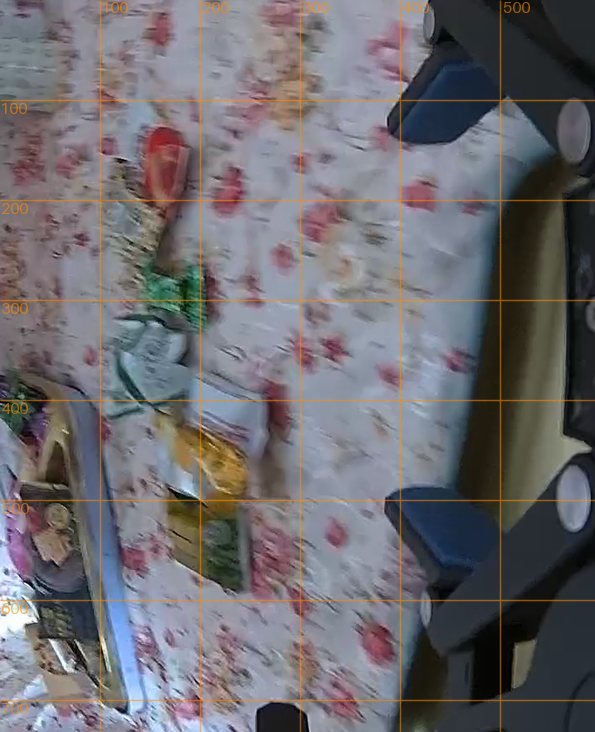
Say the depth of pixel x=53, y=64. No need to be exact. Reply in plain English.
About 43 cm.

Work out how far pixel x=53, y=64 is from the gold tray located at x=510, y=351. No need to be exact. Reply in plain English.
Best guess: 42 cm.

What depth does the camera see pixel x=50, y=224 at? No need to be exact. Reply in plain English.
About 47 cm from the camera.

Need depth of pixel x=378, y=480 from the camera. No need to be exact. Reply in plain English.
26 cm, roughly.

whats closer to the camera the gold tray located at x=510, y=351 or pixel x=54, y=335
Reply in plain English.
The gold tray located at x=510, y=351 is closer to the camera.

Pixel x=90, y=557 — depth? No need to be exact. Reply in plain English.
It's about 44 cm away.

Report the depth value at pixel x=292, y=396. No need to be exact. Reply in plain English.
Depth: 29 cm.

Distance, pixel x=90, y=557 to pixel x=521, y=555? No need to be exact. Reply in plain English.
I get 43 cm.

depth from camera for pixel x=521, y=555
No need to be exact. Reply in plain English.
It's about 7 cm away.

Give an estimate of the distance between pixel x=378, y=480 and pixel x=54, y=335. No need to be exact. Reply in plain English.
They're about 34 cm apart.

